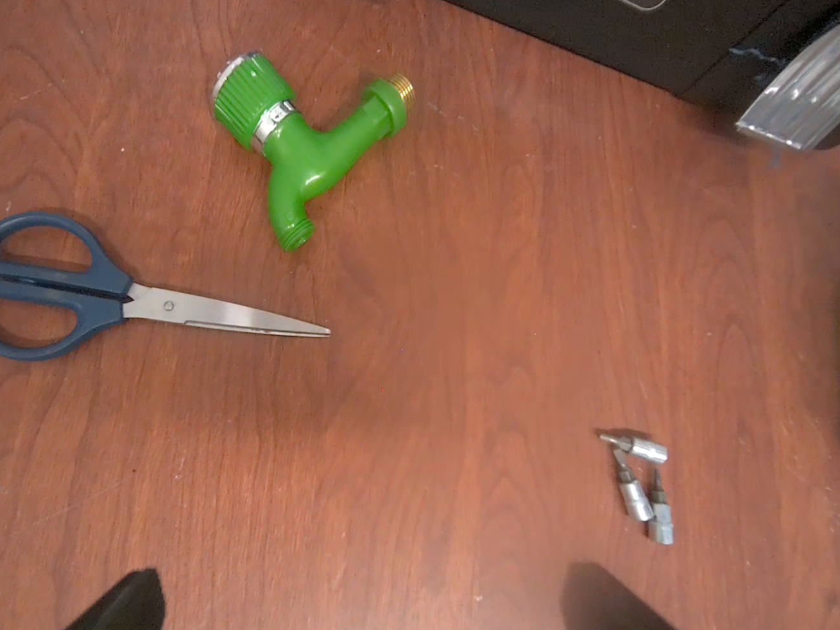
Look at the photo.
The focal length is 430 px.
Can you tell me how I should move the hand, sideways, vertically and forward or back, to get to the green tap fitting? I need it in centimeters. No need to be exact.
I'd say 3 centimetres to the left, 7 centimetres up and 17 centimetres forward.

